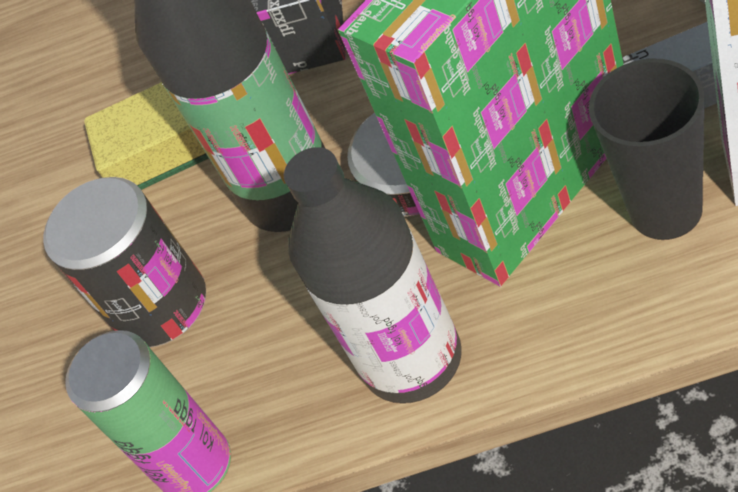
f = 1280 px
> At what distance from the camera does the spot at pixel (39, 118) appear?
108.4 centimetres
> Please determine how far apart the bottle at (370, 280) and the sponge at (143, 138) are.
32.8 centimetres
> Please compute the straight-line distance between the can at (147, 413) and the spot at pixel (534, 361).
24.4 centimetres
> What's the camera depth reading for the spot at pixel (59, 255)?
83.2 centimetres
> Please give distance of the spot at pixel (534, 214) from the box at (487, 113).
11.6 centimetres
